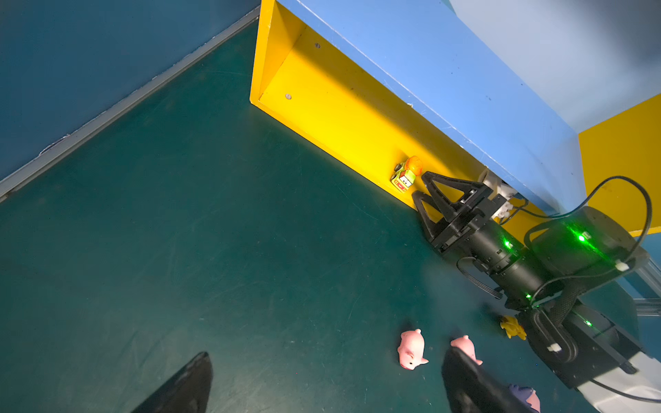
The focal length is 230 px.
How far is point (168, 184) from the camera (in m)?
0.258
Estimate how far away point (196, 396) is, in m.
0.081
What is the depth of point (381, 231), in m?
0.357
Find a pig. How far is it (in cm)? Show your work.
Position in the image: (411, 346)
Edge pixels: (398, 352), (423, 347)
Apparent span = sqrt((423 - 398)^2 + (352 - 347)^2) = 25 px
True span: about 3.3 cm
Distance from the camera = focal length * true span / apparent span = 230 * 3.3 / 25 = 30.4 cm
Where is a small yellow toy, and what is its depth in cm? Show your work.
Position in the image: (409, 169)
Edge pixels: (394, 186), (419, 159)
Apparent span = sqrt((419 - 394)^2 + (186 - 159)^2) = 37 px
True span: about 5.4 cm
Distance from the camera = focal length * true span / apparent span = 230 * 5.4 / 37 = 33.6 cm
